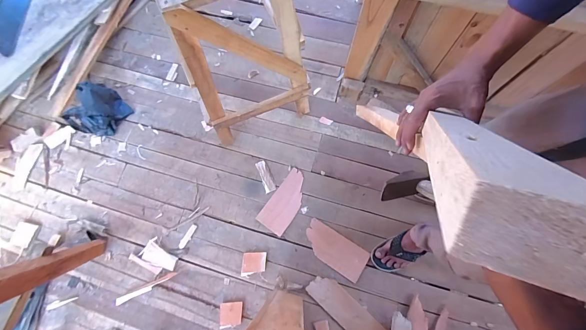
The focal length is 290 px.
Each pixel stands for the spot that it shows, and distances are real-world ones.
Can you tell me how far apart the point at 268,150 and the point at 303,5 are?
745 millimetres

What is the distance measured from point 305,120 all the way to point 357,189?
34.9 cm

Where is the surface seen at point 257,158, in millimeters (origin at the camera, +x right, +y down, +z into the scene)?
(-143, -27, 1148)

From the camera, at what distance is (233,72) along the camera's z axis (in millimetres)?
1282

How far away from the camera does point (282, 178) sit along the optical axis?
3.652ft

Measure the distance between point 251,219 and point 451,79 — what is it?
2.755 ft

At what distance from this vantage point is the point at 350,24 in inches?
52.34

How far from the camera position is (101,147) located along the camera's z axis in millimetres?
1198

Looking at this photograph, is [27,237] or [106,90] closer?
[27,237]

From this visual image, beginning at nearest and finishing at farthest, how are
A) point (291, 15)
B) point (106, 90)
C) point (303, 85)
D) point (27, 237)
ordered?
point (291, 15) < point (303, 85) < point (27, 237) < point (106, 90)

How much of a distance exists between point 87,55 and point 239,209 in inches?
38.98

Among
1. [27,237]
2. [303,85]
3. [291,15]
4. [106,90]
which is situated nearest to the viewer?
[291,15]

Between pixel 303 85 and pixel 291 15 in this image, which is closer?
pixel 291 15

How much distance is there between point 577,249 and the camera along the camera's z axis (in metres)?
0.083

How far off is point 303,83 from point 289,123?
0.774 feet

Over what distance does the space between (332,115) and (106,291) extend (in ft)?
3.525

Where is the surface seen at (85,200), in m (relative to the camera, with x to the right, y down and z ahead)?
(-0.820, 0.139, 1.134)

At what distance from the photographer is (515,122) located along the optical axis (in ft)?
1.565

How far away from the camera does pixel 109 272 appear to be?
1.048 m

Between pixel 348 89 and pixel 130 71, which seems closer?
pixel 348 89

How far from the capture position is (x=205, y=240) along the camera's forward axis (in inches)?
41.71

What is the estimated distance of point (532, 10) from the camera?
35.2cm

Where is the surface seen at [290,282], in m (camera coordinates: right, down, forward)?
(-0.010, 0.410, 1.003)
